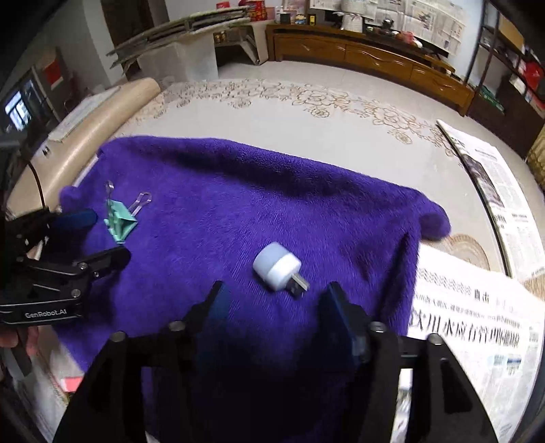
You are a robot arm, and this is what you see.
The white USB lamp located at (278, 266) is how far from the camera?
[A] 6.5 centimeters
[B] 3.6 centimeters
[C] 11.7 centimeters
C
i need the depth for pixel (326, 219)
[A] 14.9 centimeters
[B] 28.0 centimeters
A
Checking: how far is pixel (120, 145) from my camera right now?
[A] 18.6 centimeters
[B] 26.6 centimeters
A
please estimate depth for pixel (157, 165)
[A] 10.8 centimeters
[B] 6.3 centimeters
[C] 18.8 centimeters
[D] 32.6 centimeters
C
